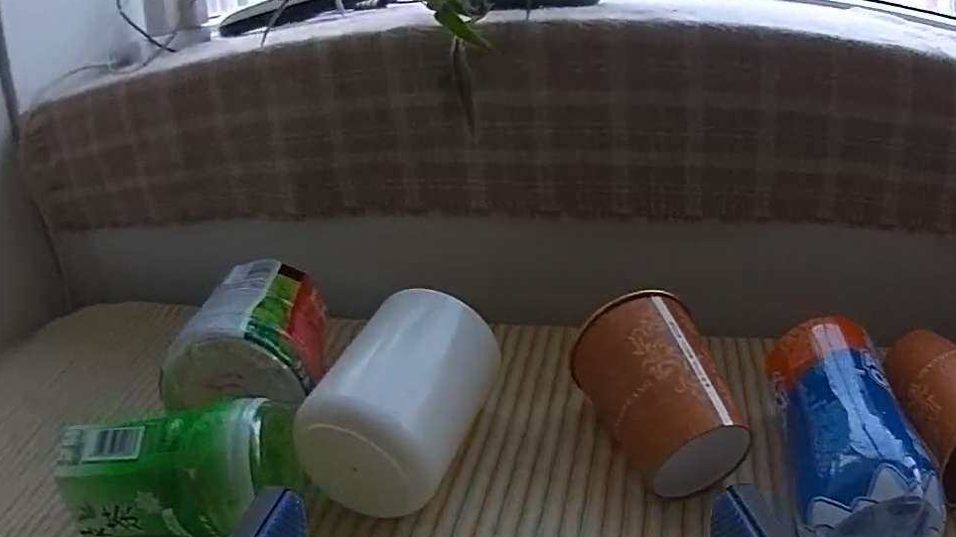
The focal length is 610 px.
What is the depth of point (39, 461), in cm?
30.5
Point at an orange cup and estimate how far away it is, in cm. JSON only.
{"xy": [644, 368], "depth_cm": 27.4}
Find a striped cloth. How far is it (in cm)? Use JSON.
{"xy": [632, 104], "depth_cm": 36.0}
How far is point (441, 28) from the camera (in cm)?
35.8
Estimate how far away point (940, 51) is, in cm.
30.7
